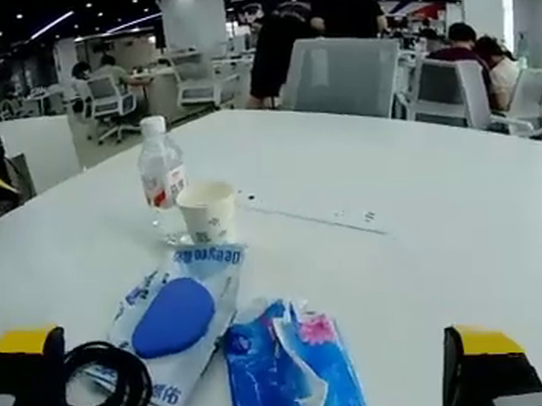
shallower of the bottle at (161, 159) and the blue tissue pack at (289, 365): The blue tissue pack
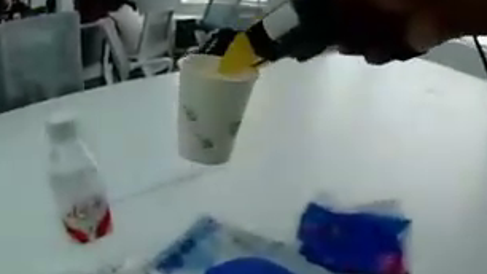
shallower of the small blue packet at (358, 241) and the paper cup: The paper cup
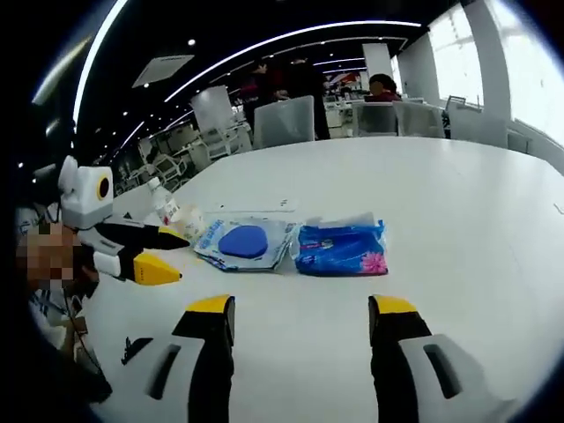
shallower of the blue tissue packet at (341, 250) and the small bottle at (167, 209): The blue tissue packet
